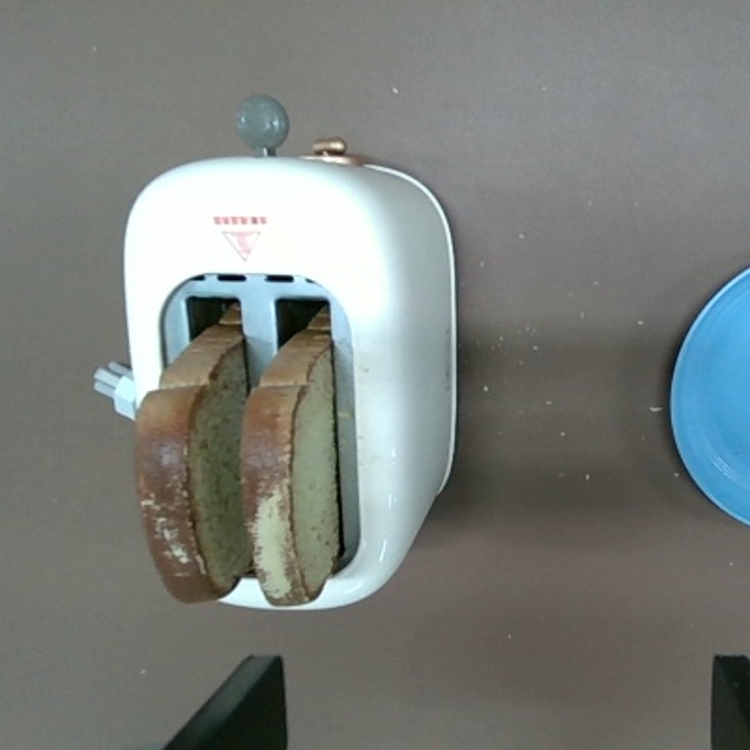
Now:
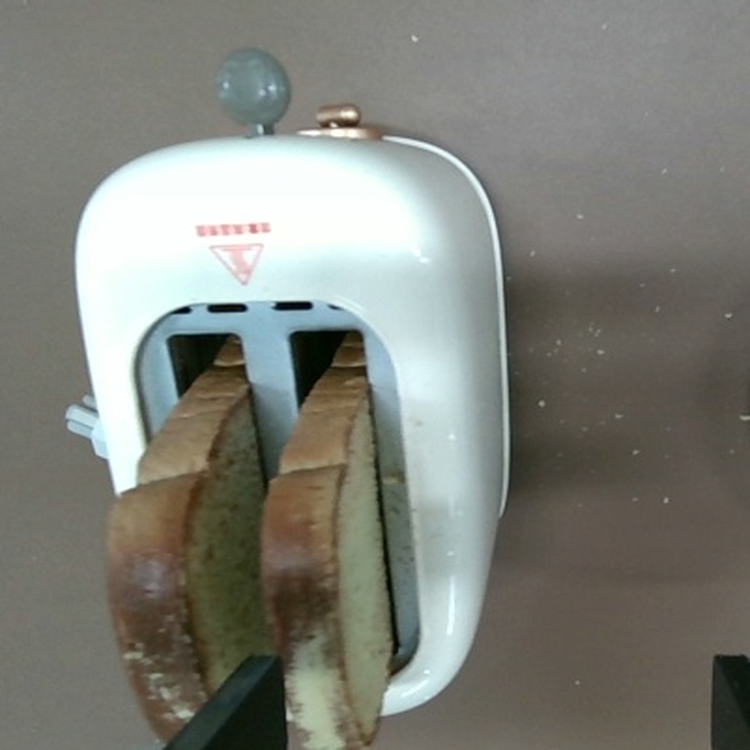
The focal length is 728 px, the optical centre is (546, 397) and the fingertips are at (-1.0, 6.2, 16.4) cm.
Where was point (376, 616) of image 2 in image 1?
[325, 513]
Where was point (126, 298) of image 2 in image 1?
[159, 265]
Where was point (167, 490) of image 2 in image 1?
[179, 393]
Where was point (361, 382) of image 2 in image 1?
[326, 338]
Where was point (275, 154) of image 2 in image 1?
[275, 169]
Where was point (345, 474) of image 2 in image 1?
[305, 391]
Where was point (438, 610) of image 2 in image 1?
[375, 524]
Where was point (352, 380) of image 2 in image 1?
[319, 336]
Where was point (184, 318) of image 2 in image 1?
[199, 284]
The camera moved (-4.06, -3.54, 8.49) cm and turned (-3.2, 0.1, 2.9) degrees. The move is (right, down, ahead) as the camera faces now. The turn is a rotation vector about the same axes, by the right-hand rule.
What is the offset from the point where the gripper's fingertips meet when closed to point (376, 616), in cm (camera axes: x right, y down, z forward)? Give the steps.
Match in image 1: (325, 513)
Lens distortion: small
With the camera's turn undone = (325, 513) rotated by (3.2, -0.1, -2.9) degrees = (330, 483)
Shift in y = 483 - 616 = -133 px
Pixels from centre = 483 - 397 = 86 px
Depth = (focal length · move down - pixels from centre · move ahead) / shift = (728 · (-3.54) - 86 · 8.49) / (-133) = (-2577.12 - 730.14) / (-133) = -3307.26 / (-133) = 24.9 cm
Right of the camera = (x - centre x) · depth / focal length = (376 - 546) · 24.9 / 728 = -5.8 cm
Down from the camera = (y - centre y) · depth / focal length = (616 - 397) · 24.9 / 728 = 7.5 cm
From the fingertips = (right, down, depth) - fingertips = (-5.8, 7.5, 24.9) - (-1.0, 6.2, 16.4) = (-4.8, 1.3, 8.5) cm
Between the fingers? no
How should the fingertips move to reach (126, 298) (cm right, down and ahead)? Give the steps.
Match in image 1: (159, 265)
Lens distortion: small
With the camera's turn undone = (159, 265) rotated by (3.2, -0.1, -2.9) degrees = (146, 243)
Shift in y = 243 - 298 = -55 px
Pixels from centre = 243 - 397 = -154 px
Depth = (focal length · move down - pixels from centre · move ahead) / shift = (728 · (-3.54) - (-154) · 8.49) / (-55) = (-2577.12 - (-1307.46)) / (-55) = -1269.66 / (-55) = 23.1 cm
Right of the camera ≈ -13.5 cm
Down from the camera ≈ -3.2 cm
From the fingertips = (right, down, depth) - fingertips = (-13.5, -3.2, 23.1) - (-1.0, 6.2, 16.4) = (-12.5, -9.4, 6.7) cm
Between the fingers? no
